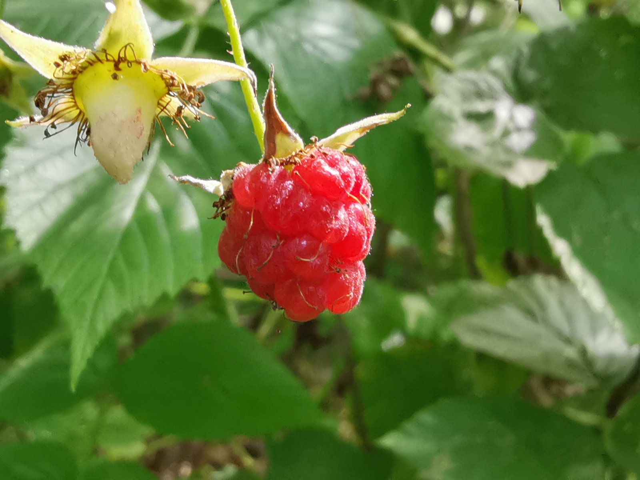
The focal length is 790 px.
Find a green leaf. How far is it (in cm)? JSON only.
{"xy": [211, 383], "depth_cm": 13.3}
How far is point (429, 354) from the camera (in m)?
0.171
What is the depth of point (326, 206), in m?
0.078
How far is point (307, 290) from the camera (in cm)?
7.9
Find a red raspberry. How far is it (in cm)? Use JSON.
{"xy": [301, 231], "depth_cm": 7.8}
